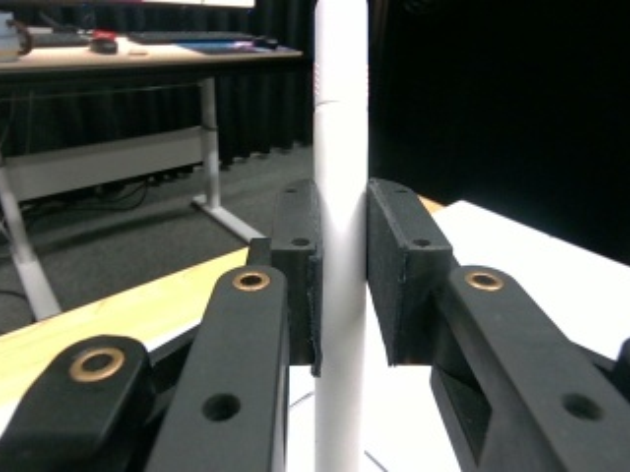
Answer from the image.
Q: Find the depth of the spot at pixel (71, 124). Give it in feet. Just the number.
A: 5.4
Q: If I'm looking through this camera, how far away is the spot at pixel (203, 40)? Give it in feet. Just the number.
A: 4.5
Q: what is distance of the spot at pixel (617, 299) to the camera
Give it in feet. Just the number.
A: 1.4
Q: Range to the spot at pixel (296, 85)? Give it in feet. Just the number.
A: 8.4
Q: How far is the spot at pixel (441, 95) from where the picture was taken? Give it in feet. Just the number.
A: 3.0
